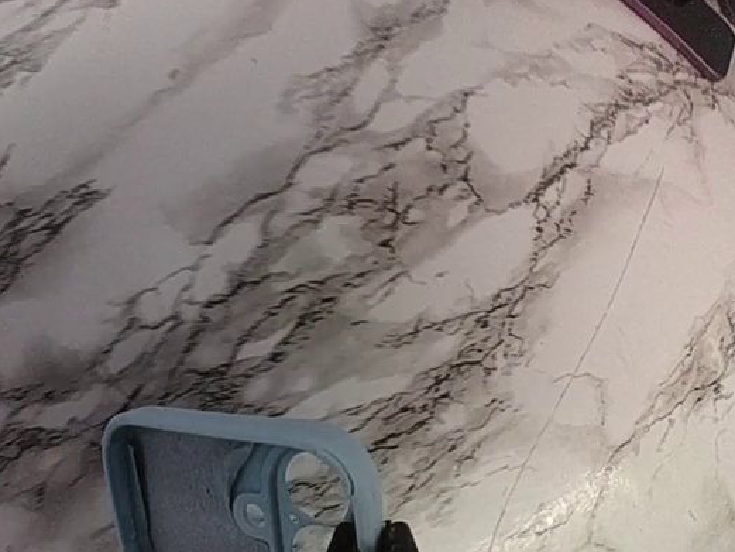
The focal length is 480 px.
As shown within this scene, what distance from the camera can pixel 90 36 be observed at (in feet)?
0.572

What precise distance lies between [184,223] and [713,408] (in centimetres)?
23.4

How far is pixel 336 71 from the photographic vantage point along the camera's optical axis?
18.2 centimetres

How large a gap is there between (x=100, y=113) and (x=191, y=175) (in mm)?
53

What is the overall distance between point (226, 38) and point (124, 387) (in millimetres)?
145

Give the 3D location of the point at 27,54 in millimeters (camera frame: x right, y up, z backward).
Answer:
(-159, 106, -169)

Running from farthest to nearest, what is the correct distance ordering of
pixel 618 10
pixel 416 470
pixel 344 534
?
1. pixel 618 10
2. pixel 416 470
3. pixel 344 534

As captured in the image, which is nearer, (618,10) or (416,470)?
(416,470)

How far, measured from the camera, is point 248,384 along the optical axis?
0.151 metres

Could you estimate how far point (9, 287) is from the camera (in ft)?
0.479

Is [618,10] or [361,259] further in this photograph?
[618,10]

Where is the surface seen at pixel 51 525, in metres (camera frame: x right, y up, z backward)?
(-0.114, -0.088, -0.128)

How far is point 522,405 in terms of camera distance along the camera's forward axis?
0.160 meters

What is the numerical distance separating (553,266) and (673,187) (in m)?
0.086

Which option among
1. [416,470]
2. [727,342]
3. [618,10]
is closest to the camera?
[416,470]

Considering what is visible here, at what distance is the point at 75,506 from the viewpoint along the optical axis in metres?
0.132

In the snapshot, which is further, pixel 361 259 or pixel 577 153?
pixel 577 153

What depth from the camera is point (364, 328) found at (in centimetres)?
16.0

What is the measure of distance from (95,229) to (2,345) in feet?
0.190

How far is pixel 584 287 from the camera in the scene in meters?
0.174

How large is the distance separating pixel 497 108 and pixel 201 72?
0.405ft

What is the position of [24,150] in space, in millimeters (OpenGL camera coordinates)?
(-142, 54, -159)

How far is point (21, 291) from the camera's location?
0.146 meters
